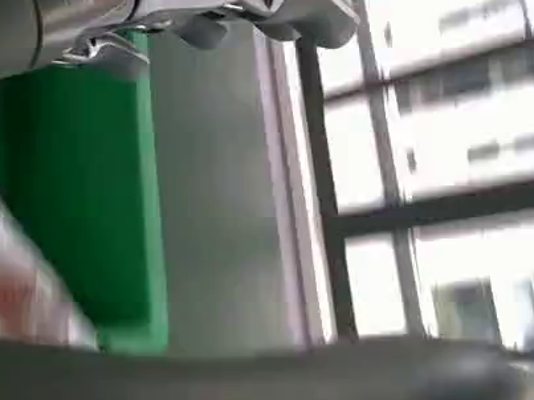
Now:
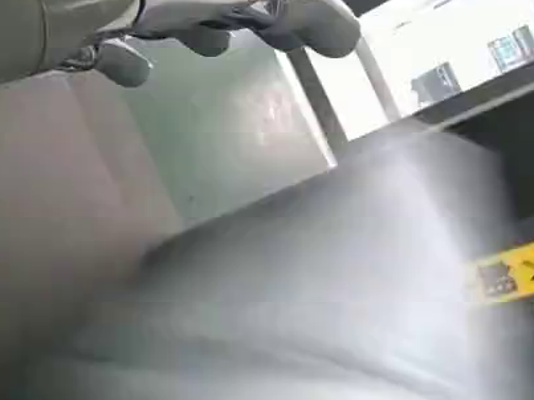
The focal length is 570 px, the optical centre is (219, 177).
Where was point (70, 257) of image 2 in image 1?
out of view
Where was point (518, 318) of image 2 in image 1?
out of view
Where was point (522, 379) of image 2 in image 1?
out of view
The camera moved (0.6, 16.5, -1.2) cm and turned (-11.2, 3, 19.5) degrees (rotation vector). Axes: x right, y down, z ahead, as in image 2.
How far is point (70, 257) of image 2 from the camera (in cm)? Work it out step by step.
In image 1: out of view, so can't triangulate
Depth: about 29.1 cm
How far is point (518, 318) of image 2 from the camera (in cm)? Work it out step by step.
In image 1: out of view, so can't triangulate
Depth: about 23.8 cm
